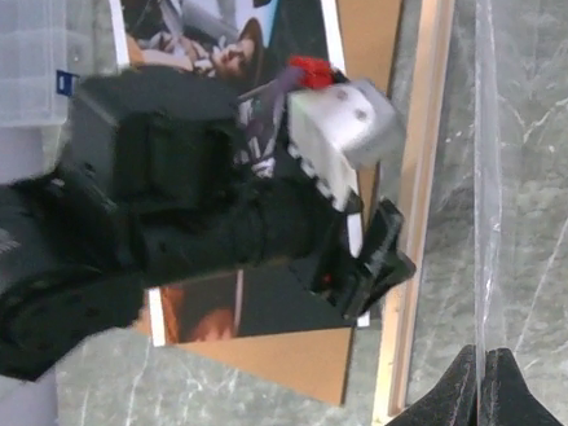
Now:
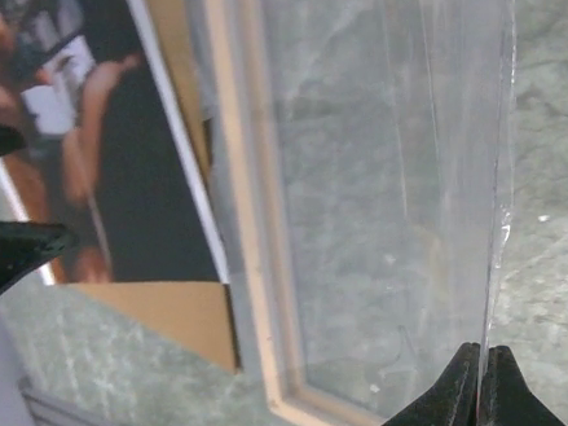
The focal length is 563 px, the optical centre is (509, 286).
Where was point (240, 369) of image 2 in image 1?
[341, 402]
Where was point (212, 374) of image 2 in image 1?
[303, 413]
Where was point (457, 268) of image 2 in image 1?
[550, 305]
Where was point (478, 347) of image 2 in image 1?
on the gripper
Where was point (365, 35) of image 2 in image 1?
[507, 165]
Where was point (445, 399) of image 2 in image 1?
on the gripper
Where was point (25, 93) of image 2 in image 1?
hidden
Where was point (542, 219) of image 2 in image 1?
out of view
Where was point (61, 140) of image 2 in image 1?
hidden
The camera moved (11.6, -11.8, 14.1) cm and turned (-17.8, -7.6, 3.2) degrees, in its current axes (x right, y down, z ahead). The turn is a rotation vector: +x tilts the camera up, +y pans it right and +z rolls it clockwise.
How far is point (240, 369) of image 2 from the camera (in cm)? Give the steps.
Match in image 1: (341, 402)
Lens distortion: small
Corrected for the turn = (341, 402) rotated by (17.8, 7.6, -3.2) degrees = (424, 231)
Parallax in x = 424 - 240 = 184 px
Pixels from centre = 424 - 509 = -85 px
Depth = (focal length × move right - pixels from centre × move ahead) / parallax = (563 × 11.6 - (-85) × 14.1) / 184 = (6530.8 - (-1198.5)) / 184 = 7729.3 / 184 = 42.0 cm
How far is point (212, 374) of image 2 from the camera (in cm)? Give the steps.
Match in image 1: (303, 413)
Lens distortion: small
Corrected for the turn = (303, 413) rotated by (17.8, 7.6, -3.2) degrees = (390, 243)
Parallax in x = 390 - 212 = 178 px
Pixels from centre = 390 - 509 = -119 px
Depth = (focal length × move right - pixels from centre × move ahead) / parallax = (563 × 11.6 - (-119) × 14.1) / 178 = (6530.8 - (-1677.9)) / 178 = 8208.7 / 178 = 46.1 cm
